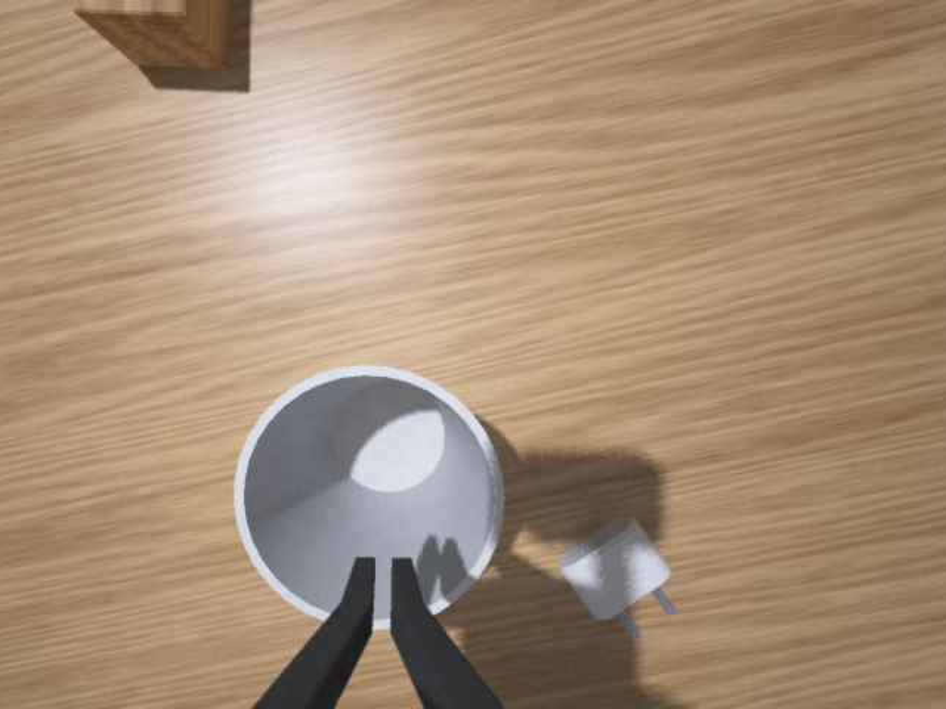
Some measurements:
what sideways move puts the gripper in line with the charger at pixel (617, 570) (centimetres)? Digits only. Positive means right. 9.8
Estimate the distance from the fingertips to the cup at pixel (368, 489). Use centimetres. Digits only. 10.9
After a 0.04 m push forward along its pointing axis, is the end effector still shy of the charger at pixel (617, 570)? Yes.
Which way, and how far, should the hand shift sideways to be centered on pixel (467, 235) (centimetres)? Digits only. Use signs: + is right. 3.6
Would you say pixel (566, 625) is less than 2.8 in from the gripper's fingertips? No.
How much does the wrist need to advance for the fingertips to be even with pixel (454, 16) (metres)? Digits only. 0.135
